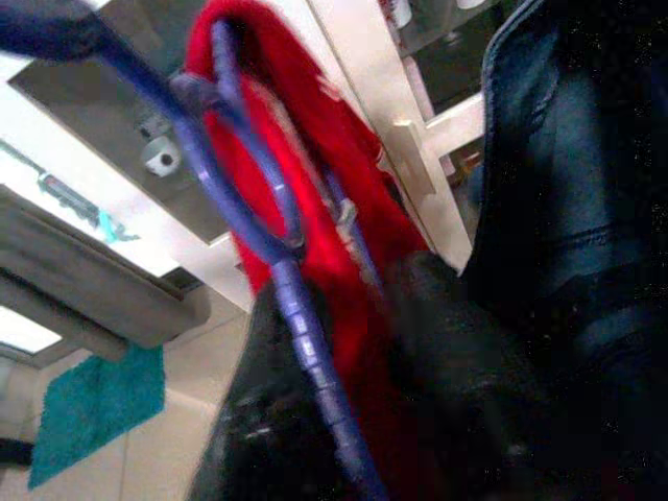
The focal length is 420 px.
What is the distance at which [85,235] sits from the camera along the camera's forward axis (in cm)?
94.5

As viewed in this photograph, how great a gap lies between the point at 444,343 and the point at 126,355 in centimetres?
112.3

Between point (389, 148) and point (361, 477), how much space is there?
475 mm

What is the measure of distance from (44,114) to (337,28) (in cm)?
30.6

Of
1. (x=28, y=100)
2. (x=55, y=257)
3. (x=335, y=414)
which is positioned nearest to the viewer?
(x=335, y=414)

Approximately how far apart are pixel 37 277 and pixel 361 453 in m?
1.001

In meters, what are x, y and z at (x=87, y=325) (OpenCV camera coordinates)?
(-0.596, 0.192, 1.017)

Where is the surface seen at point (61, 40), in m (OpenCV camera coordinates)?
(-0.041, -0.031, 0.063)

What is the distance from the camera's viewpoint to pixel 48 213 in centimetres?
85.7

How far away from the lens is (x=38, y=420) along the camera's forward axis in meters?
1.051

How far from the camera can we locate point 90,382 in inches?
39.78

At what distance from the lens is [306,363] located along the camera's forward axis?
0.064 meters

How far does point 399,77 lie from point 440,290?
0.414 m

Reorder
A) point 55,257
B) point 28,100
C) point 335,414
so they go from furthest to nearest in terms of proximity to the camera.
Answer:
point 55,257, point 28,100, point 335,414

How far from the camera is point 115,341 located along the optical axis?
1.028 m

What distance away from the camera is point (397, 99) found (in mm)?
458

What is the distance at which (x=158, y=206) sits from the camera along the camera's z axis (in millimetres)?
549

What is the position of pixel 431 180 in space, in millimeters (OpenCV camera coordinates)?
(130, -87, 564)

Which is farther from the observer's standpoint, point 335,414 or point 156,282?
point 156,282

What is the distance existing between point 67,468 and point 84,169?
781 mm

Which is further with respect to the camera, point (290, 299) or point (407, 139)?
point (407, 139)

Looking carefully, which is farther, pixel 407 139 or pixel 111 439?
pixel 111 439

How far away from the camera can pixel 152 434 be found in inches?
33.89
